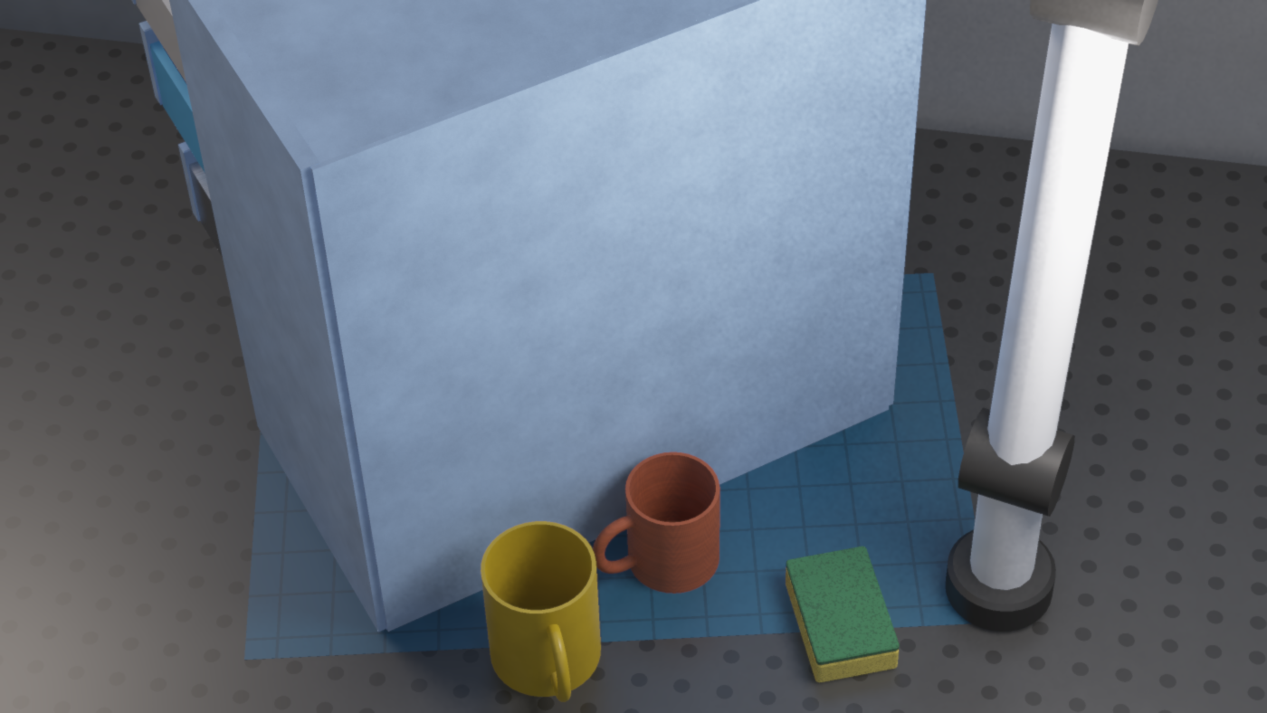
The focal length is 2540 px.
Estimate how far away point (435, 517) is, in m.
1.952
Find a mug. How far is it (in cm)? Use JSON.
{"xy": [541, 582], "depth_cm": 200.7}
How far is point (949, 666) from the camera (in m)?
1.988
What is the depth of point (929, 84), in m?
2.455
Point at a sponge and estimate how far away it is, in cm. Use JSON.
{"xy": [842, 614], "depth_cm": 198.6}
